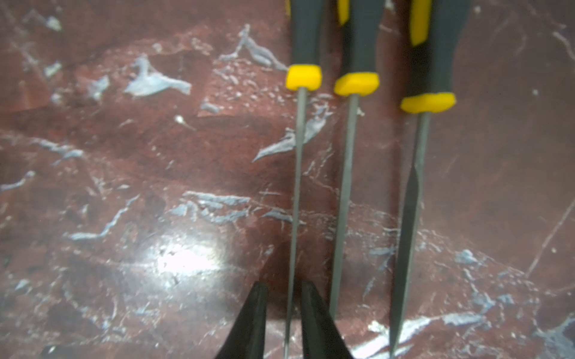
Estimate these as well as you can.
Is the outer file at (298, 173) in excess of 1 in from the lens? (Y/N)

Y

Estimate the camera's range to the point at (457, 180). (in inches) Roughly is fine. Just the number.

4

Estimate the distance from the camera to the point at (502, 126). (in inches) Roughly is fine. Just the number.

4

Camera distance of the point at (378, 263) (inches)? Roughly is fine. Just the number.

4

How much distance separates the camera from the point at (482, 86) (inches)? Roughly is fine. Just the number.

3

